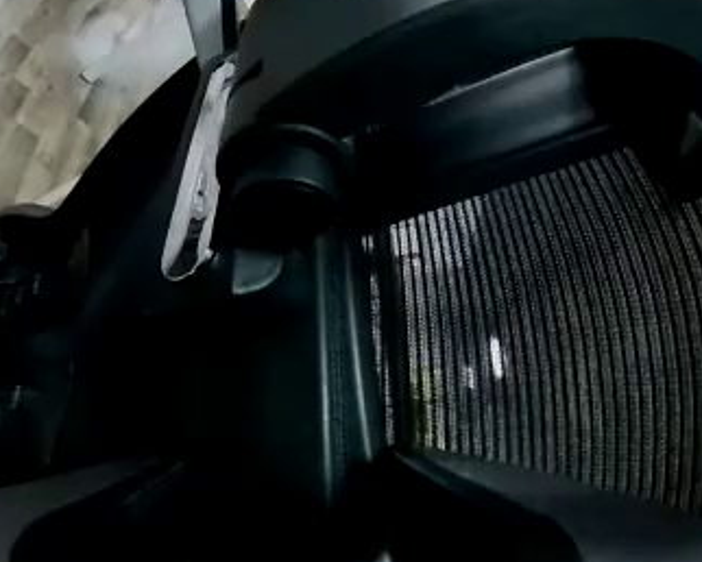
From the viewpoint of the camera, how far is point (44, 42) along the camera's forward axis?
0.934 metres

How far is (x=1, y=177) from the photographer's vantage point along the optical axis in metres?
0.767

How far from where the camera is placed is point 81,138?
1183 millimetres

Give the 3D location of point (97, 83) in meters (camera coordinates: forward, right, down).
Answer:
(1.286, -1.322, -1.100)

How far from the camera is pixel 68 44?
108.1 centimetres

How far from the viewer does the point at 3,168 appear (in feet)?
2.543

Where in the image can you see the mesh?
(583, 312)

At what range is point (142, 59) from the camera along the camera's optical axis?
1.676m

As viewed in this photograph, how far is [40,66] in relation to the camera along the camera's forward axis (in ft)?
3.040

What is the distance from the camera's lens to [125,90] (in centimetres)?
150.6
